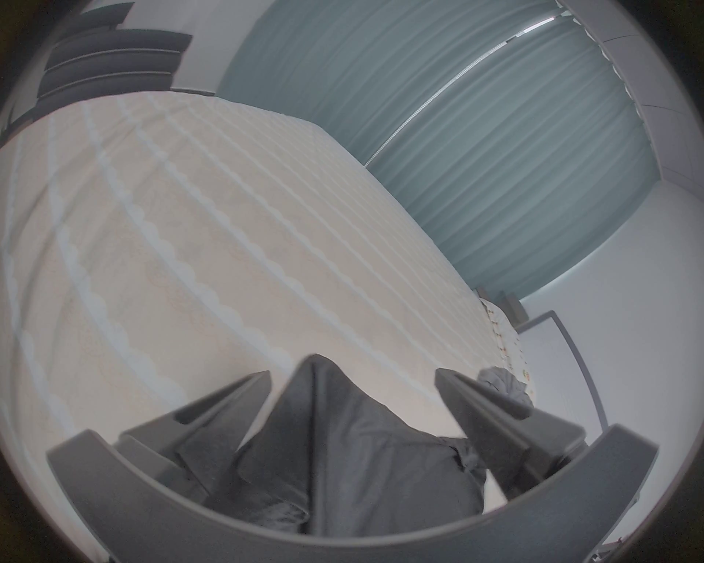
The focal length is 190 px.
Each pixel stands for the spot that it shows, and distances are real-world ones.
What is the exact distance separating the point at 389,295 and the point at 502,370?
47.7 cm

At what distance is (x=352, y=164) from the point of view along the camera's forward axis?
2.552ft

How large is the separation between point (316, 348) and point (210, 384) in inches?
4.07

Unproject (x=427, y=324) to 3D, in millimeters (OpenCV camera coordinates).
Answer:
(165, 93, 388)

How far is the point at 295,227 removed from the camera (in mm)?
267

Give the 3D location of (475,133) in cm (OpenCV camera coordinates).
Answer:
(78.8, -93.1, 87.3)

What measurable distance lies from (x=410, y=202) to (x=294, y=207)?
1174 millimetres

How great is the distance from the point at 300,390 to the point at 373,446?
0.093 m

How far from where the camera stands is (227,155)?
0.802 feet

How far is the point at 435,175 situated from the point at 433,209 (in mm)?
232

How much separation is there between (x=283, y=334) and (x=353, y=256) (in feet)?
0.649

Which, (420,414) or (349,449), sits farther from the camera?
(420,414)

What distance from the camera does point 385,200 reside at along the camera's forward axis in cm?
77.8

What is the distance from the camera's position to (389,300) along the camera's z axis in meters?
0.334

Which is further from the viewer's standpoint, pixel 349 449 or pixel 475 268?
pixel 475 268

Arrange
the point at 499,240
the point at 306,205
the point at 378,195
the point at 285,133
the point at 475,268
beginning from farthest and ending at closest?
the point at 475,268
the point at 499,240
the point at 378,195
the point at 285,133
the point at 306,205

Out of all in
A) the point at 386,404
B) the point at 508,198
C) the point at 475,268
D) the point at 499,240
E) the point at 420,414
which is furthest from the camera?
the point at 475,268

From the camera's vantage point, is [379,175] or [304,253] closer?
[304,253]

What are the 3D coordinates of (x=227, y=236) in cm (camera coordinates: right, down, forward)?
(-13.4, -4.8, 18.1)

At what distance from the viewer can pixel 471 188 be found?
3.512 feet

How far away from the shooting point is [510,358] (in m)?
0.746

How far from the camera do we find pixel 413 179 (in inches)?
45.95

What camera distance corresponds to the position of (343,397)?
0.162 metres
